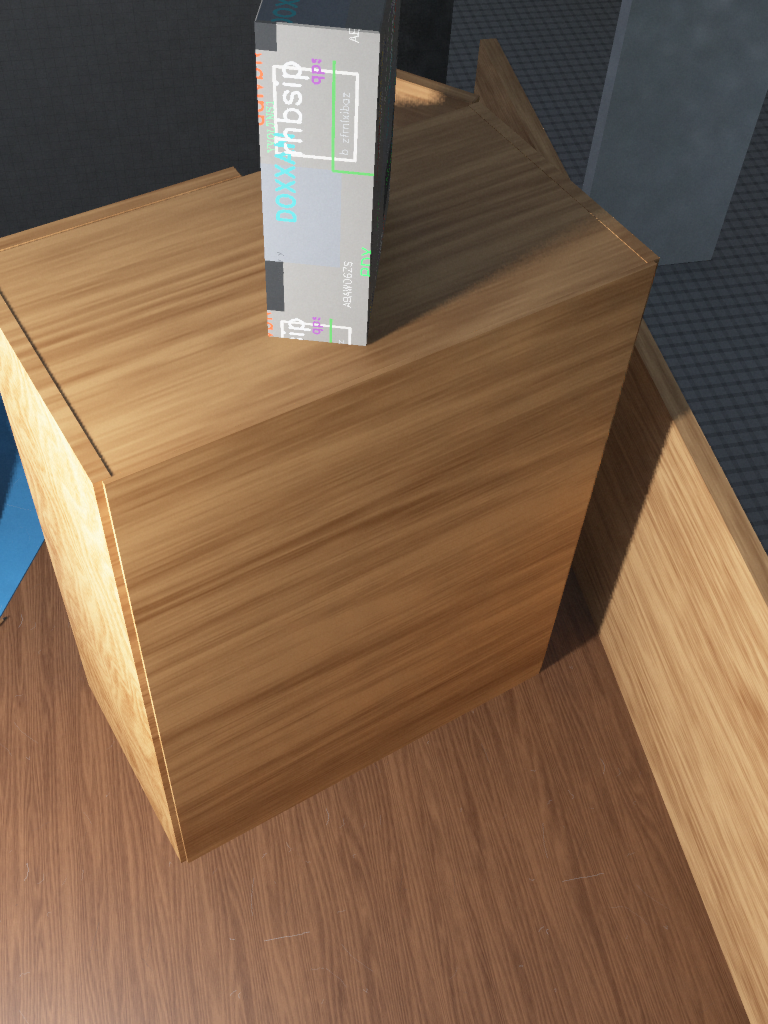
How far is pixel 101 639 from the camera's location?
0.908 m

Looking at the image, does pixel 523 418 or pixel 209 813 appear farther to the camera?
pixel 209 813

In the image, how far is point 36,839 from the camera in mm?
1069

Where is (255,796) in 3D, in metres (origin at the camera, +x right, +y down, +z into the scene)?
(-0.116, 0.257, 1.038)

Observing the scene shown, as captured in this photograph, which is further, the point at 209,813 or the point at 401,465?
the point at 209,813

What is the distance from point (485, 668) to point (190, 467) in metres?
0.526

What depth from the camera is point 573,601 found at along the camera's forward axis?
49.84 inches

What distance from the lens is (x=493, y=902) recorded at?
1.051 m

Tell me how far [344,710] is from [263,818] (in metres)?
0.154

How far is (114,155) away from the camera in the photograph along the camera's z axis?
158.5 centimetres

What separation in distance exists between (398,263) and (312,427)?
144mm

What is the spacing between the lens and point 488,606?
1024 millimetres

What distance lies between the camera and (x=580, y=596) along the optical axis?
1.271 meters

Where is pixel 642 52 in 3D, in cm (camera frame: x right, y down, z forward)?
(52.2, -92.8, 232.5)

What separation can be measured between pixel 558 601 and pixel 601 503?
0.437 ft

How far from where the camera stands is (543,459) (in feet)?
2.926

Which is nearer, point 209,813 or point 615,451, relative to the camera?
point 209,813
